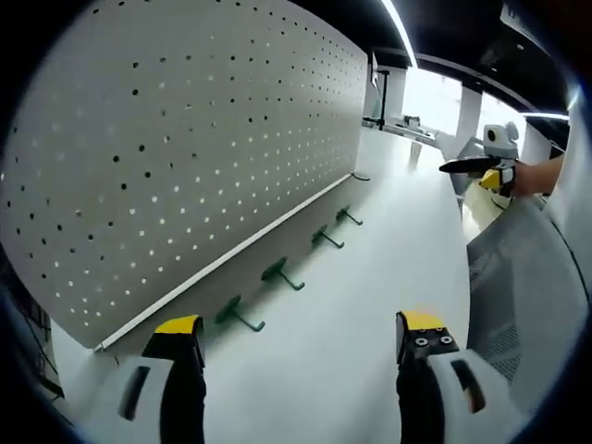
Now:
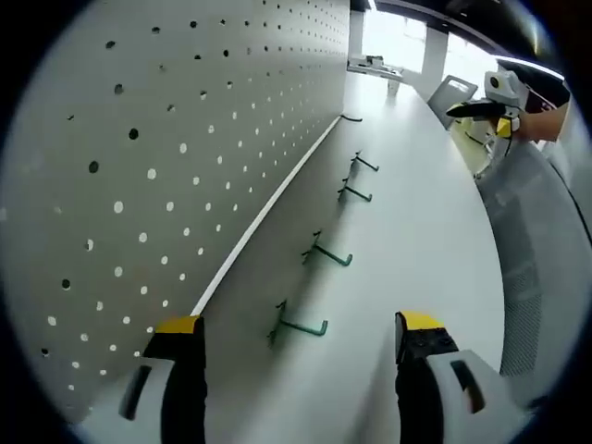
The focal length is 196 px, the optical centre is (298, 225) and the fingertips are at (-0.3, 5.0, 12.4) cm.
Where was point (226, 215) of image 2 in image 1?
[202, 239]
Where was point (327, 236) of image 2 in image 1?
[290, 266]
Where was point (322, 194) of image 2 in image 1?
[297, 239]
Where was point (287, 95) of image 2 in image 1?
[293, 143]
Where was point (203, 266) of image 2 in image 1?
[178, 269]
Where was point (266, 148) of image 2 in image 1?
[259, 191]
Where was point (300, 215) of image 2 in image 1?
[270, 252]
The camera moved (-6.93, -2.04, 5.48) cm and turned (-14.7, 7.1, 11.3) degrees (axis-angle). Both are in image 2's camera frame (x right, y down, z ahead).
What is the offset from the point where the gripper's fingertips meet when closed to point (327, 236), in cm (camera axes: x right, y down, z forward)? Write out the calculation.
In image 1: (290, 266)
Lens distortion: small
Without the rotation = (290, 266) rotated by (14.7, -7.1, -11.3) degrees = (269, 219)
Shift in x = 269 - 327 = -58 px
Pixels from centre = 269 - 298 = -29 px
Depth = (focal length · move right - pixels from centre · move ahead) / shift = (196 · (-6.93) - (-29) · 5.48) / (-58) = (-1358.28 - (-158.92)) / (-58) = -1199.36 / (-58) = 20.7 cm
Right of the camera = (x - centre x) · depth / focal length = (327 - 298) · 20.7 / 196 = 3.1 cm
Down from the camera = (y - centre y) · depth / focal length = (236 - 225) · 20.7 / 196 = 1.2 cm
From the fingertips = (right, down, depth) - fingertips = (3.1, 1.2, 20.7) - (-0.3, 5.0, 12.4) = (3.4, -3.8, 8.3) cm
Between the fingers? no
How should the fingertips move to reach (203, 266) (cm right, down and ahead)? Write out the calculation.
In image 1: (178, 269)
Lens distortion: too large to triangulate
Depth by eye ≈ 15.0 cm
Right of the camera ≈ -8.1 cm
Down from the camera ≈ 3.5 cm
From the fingertips = (right, down, depth) - fingertips = (-8.1, 3.5, 15.0) - (-0.3, 5.0, 12.4) = (-7.8, -1.5, 2.6) cm
Between the fingers? no
